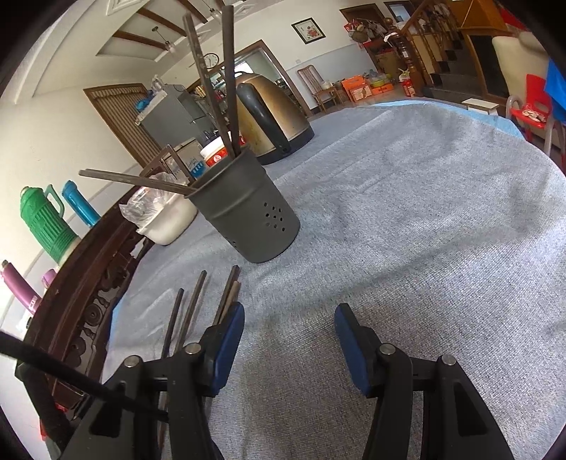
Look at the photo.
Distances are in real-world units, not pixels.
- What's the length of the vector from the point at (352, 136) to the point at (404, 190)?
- 8.3 inches
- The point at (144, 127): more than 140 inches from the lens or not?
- No.
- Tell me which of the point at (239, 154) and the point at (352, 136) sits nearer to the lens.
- The point at (239, 154).
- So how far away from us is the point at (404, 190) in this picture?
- 7.1 inches, roughly.
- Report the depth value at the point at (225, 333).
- Roughly 3.6 inches.
